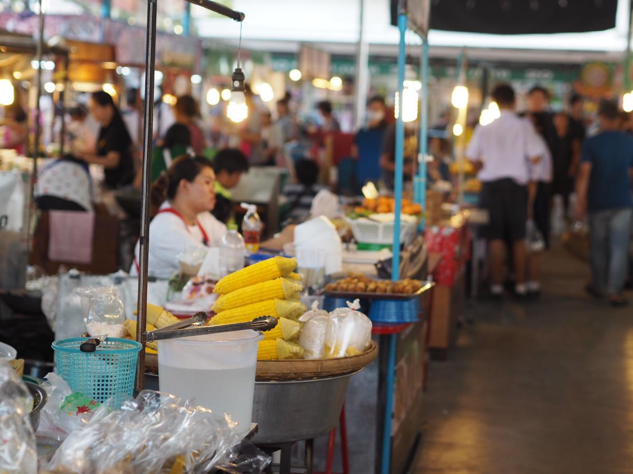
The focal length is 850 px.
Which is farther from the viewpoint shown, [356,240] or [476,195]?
[476,195]

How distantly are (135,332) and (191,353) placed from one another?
1.82ft

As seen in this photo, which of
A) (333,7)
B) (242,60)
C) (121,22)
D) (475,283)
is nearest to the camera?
(475,283)

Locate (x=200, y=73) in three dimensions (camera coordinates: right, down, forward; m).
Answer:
(-1.85, -2.61, 13.45)

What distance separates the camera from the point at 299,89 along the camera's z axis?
2730 cm

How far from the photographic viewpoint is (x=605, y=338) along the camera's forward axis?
778cm

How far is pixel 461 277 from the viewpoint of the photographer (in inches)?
302

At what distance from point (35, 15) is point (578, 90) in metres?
12.2

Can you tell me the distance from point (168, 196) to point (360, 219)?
45.1 inches

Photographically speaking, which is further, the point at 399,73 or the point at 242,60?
the point at 242,60

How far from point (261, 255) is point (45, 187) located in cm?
343

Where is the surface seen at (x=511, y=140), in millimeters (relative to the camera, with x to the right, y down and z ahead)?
(2092, -1033, 9070)

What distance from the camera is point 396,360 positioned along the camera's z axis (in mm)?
3998

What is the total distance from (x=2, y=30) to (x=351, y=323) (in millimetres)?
5354

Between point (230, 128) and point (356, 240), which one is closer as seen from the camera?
point (356, 240)

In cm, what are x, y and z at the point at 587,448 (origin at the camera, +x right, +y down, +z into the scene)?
(158, 123, 491)

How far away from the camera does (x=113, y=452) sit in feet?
5.80

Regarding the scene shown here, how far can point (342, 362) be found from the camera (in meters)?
2.67

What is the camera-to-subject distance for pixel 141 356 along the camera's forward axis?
7.66 ft

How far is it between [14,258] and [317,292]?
8.24 feet

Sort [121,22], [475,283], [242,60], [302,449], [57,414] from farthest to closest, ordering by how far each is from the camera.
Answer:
[242,60]
[121,22]
[475,283]
[302,449]
[57,414]

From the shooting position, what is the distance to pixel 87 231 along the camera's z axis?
7031mm

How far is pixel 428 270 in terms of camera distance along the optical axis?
567cm
